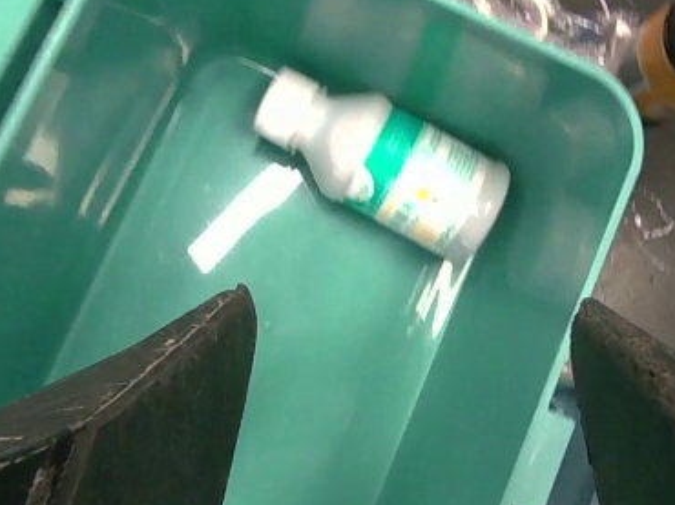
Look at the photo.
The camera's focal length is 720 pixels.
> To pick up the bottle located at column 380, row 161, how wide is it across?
That'd be about 4.2 cm.
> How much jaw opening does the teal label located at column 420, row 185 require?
My estimate is 4.5 cm.
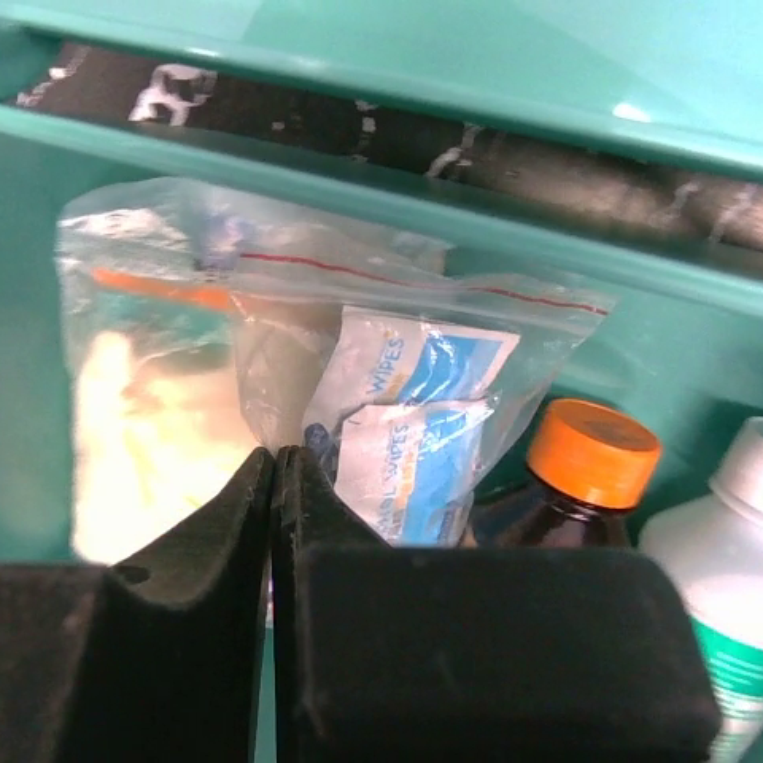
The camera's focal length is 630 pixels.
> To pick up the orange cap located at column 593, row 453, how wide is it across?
That'd be about 2.9 cm.
